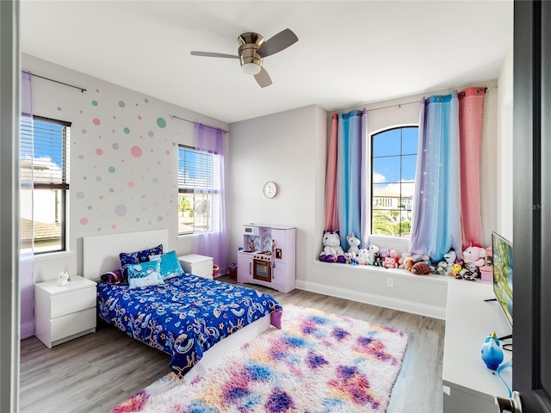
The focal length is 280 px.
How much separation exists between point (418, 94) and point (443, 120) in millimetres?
533

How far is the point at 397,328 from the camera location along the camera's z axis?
3059 mm

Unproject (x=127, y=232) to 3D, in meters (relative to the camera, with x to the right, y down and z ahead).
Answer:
(-1.96, 0.35, 3.64)

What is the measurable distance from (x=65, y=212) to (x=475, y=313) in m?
4.08

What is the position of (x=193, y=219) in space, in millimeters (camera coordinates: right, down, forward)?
(-1381, 224, 4621)

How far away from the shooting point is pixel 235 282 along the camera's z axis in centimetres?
472

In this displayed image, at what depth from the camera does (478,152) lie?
11.1ft

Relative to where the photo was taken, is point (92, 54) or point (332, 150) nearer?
point (92, 54)

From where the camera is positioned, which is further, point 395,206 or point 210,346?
point 395,206

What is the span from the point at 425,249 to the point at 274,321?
2260mm

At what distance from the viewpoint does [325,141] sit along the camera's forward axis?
4.56 metres

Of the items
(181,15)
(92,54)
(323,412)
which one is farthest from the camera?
(92,54)

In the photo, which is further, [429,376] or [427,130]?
[427,130]

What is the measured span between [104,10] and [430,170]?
12.6ft

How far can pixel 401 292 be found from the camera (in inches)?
141

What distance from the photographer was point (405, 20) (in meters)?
2.24

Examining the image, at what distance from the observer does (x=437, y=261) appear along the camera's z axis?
3.63m

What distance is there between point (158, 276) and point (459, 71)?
166 inches

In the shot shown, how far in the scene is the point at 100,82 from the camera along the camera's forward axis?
11.0ft

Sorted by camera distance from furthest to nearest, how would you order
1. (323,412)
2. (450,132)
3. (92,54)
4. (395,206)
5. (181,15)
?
1. (395,206)
2. (450,132)
3. (92,54)
4. (181,15)
5. (323,412)

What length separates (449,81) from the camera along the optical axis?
132 inches

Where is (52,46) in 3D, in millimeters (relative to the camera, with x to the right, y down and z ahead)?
(-2135, -1534, 2629)

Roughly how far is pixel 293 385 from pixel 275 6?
289 centimetres
